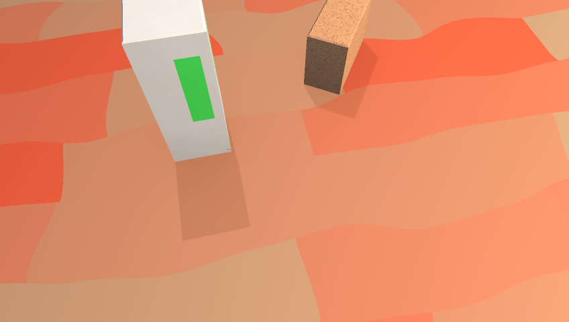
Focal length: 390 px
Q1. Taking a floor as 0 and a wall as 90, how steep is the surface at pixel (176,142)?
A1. 90°

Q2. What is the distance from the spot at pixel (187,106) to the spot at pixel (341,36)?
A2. 0.09 m

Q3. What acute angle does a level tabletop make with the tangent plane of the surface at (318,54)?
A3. 90°

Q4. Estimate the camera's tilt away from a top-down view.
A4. 31°

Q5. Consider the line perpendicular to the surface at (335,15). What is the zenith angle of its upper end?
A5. 0°

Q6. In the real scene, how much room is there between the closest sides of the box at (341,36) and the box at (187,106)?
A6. 0.05 m

